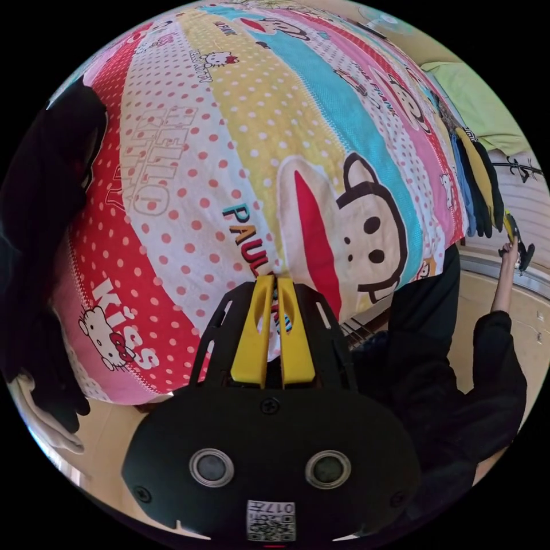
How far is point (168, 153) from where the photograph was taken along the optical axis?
0.355ft

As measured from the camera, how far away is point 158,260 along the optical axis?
128mm

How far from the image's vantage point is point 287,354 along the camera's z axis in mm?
70

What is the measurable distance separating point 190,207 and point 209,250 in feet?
0.147

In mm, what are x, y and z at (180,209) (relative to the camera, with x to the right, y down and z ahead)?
(-88, -64, 124)

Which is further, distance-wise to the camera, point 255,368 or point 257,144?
point 257,144

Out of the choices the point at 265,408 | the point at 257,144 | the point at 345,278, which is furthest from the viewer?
the point at 345,278

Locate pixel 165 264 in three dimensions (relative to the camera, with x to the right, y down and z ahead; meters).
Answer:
(-0.104, -0.014, 0.130)

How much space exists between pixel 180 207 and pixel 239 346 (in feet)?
0.431

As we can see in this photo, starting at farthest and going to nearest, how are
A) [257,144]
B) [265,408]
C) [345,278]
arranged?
[345,278] > [257,144] > [265,408]

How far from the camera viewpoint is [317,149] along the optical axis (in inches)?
5.51

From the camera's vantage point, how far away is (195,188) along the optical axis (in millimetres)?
124

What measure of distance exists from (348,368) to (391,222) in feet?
0.677

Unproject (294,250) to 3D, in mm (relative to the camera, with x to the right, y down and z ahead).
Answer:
(18, -30, 161)

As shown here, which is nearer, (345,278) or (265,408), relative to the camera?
(265,408)

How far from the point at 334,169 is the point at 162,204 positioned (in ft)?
0.592

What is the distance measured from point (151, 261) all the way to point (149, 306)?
46 mm

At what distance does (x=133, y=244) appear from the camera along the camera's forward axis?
0.118 m

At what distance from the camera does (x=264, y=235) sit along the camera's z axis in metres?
0.152

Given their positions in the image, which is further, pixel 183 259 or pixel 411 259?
pixel 411 259

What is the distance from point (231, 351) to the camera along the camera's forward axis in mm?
69

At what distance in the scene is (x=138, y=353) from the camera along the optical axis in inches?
5.55

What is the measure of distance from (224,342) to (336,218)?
0.160m
